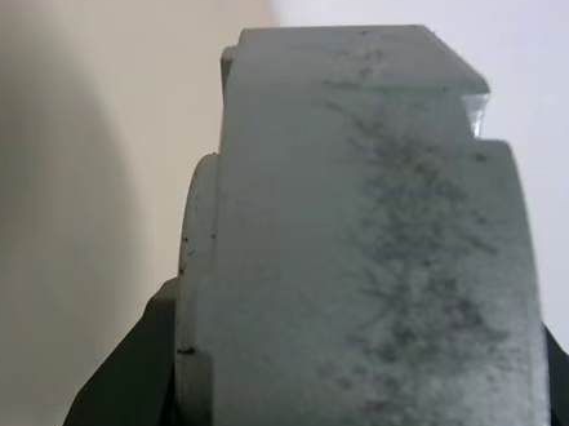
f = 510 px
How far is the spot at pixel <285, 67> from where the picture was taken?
7.3 cm.
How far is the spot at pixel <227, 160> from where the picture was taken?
6.3 cm.
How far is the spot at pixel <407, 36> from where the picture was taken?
8.4 cm.
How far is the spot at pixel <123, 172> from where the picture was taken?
17.8 cm.
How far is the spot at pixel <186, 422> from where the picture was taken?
6.1 cm.
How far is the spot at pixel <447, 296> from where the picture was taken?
5.5 cm.
